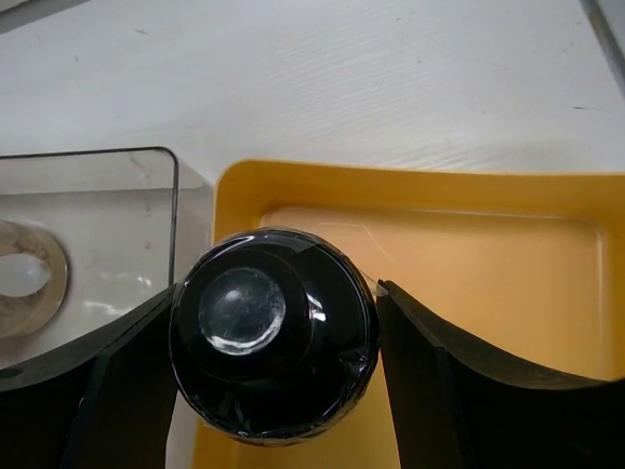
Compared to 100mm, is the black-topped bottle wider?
No.
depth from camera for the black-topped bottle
97mm.
